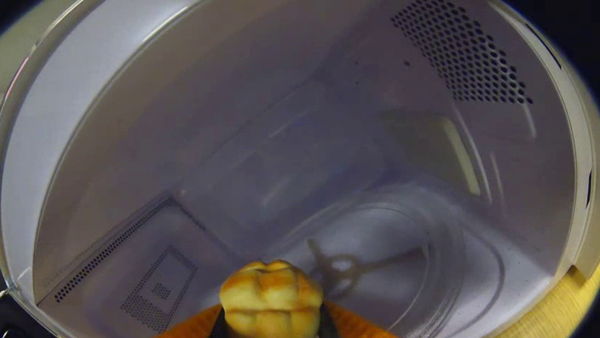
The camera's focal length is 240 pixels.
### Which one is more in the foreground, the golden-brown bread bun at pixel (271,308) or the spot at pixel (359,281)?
The golden-brown bread bun at pixel (271,308)

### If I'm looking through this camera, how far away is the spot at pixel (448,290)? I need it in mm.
94 millimetres

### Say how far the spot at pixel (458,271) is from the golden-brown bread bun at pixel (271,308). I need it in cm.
10.8 centimetres

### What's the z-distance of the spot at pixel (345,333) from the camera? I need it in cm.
8.2 centimetres

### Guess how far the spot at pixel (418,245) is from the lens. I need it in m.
0.138 metres

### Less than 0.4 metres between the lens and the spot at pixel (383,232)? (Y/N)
Y

